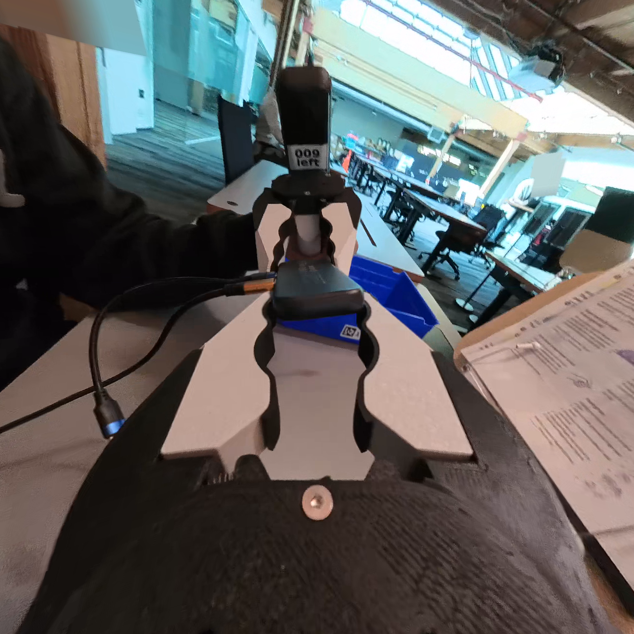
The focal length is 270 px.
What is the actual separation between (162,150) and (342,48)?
393.6cm

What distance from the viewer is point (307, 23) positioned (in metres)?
4.770

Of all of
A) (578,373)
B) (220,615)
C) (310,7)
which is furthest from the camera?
(310,7)

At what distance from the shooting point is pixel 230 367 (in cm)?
8.4

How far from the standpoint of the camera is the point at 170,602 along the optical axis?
39 millimetres

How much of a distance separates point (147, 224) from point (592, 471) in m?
0.566

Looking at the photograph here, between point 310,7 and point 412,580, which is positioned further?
point 310,7

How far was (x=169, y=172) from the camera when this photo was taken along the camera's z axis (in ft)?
10.637

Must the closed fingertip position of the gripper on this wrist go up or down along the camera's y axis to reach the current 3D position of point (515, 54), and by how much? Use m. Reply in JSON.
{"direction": "up", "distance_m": 4.004}

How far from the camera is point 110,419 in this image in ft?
0.539

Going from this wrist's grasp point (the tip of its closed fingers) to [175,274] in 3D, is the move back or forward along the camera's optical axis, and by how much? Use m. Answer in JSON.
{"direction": "forward", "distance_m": 0.205}

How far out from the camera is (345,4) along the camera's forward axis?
4660 millimetres

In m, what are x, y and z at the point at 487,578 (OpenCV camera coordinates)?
(0.026, 0.040, 0.041)

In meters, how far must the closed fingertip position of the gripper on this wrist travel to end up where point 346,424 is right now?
0.279

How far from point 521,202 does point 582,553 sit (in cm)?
596.4

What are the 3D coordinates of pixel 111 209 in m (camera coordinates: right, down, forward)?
(-0.258, -0.135, 0.334)

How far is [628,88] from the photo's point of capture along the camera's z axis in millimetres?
4261

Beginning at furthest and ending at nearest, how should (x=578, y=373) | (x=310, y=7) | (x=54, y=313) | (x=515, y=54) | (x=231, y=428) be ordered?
(x=310, y=7) > (x=515, y=54) > (x=54, y=313) > (x=578, y=373) > (x=231, y=428)

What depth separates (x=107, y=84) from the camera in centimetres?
332.9

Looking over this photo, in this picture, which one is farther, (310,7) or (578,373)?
(310,7)

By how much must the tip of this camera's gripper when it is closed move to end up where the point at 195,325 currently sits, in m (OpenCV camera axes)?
(-0.192, 0.028, 0.267)

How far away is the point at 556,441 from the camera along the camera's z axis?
28.2 cm

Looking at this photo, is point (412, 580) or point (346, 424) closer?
point (412, 580)

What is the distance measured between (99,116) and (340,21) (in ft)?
20.867

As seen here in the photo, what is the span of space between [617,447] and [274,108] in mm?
3091

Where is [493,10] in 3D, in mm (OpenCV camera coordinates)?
(2484, -4329, 3751)

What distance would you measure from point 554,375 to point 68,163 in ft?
2.036
